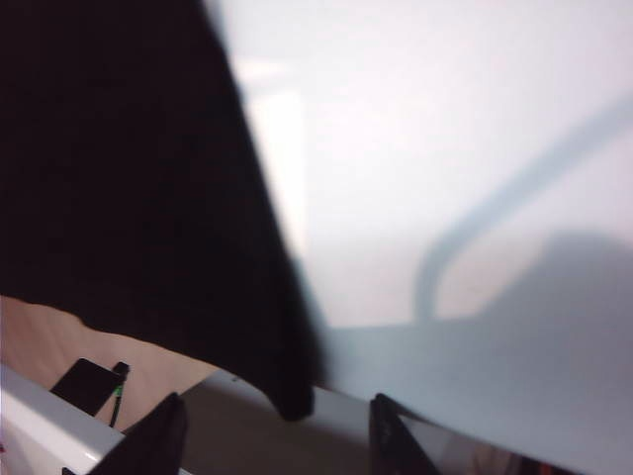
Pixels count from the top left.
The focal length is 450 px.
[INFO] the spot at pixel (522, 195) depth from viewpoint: 8 cm
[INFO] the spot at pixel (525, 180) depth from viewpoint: 8 cm
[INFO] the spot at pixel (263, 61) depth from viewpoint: 10 cm
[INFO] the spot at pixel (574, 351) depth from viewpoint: 8 cm
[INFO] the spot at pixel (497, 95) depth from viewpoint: 7 cm
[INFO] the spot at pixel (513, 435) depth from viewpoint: 10 cm
